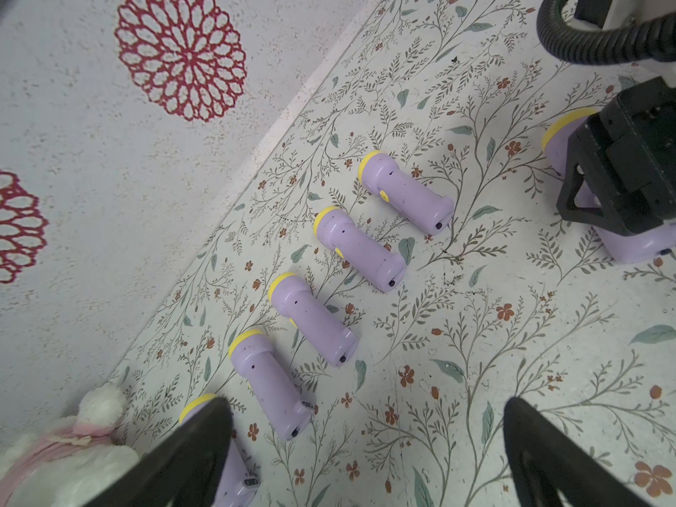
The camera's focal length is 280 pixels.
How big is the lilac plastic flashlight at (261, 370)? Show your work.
Real size ~ 12.6 cm
Endpoints: (239, 335), (301, 430)
Size in the image = sqrt((301 - 239)**2 + (430 - 335)**2) = 113 px
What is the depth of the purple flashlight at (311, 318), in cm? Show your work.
Real size ~ 3.5 cm
Endpoints: (299, 330), (324, 307)
Size in the image = sqrt((324 - 299)**2 + (330 - 307)**2) = 34 px
Depth = focal length * real size / size in the image = 280 * 3.5 / 34 = 28.8 cm
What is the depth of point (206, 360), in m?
0.41
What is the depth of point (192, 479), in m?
0.08
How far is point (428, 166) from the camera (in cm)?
34.4
